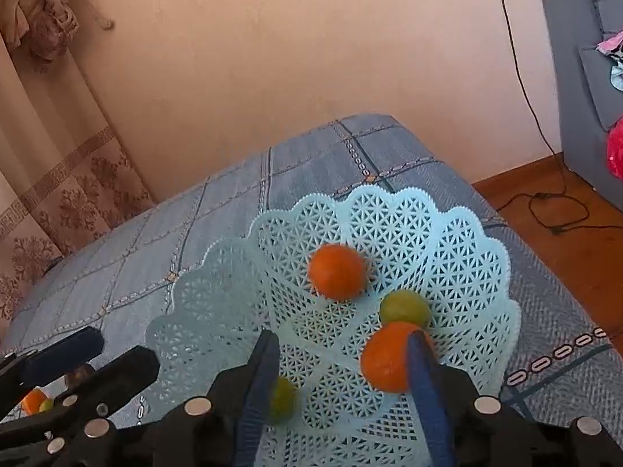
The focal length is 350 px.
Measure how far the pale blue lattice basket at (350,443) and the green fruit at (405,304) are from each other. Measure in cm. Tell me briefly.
That's roughly 8.1 cm.

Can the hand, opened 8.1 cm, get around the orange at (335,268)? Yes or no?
yes

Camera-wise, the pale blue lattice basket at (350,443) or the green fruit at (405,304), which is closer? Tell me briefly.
The pale blue lattice basket is closer to the camera.

